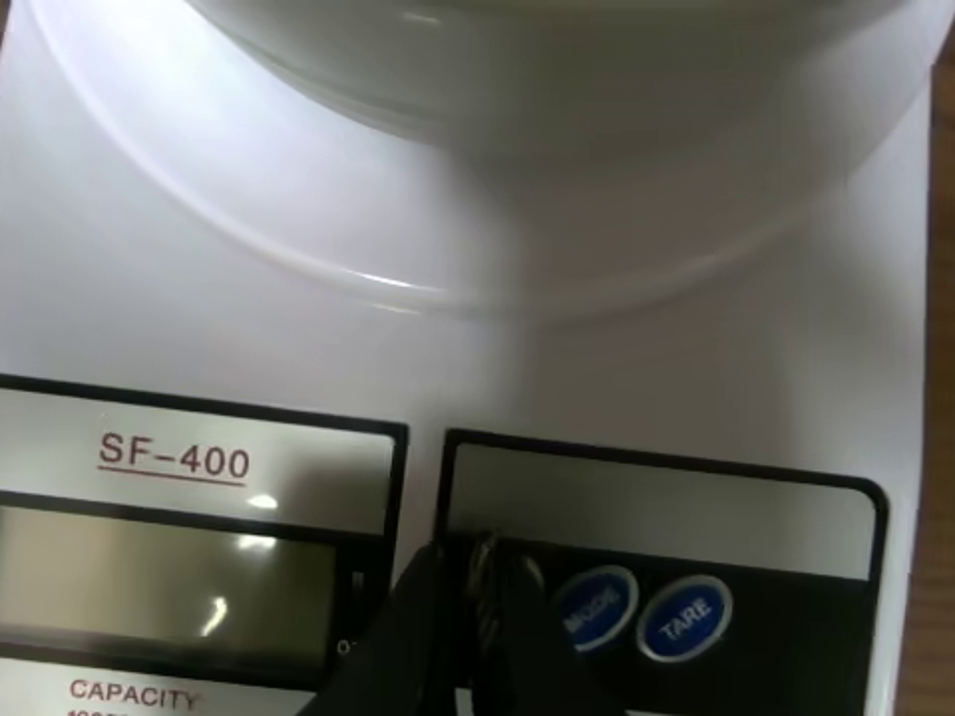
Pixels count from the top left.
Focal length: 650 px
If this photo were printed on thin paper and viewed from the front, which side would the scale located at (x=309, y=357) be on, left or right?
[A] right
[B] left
[B] left

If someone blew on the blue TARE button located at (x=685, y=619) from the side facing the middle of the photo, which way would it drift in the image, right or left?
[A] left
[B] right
[B] right

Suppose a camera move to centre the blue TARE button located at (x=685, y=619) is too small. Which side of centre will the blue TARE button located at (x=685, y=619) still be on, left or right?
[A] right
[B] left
[A] right

